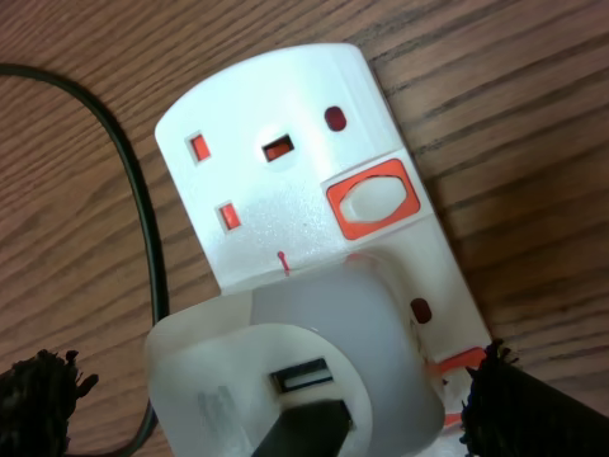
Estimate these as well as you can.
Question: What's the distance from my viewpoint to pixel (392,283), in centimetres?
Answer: Looks like 9.3 centimetres.

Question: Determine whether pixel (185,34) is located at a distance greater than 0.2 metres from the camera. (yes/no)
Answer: no

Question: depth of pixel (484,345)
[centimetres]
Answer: 11.2 centimetres.

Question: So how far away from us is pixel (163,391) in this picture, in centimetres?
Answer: Depth: 9.4 centimetres.

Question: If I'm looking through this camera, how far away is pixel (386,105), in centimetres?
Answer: Close to 11.2 centimetres.

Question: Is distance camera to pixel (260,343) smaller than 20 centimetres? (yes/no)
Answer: yes

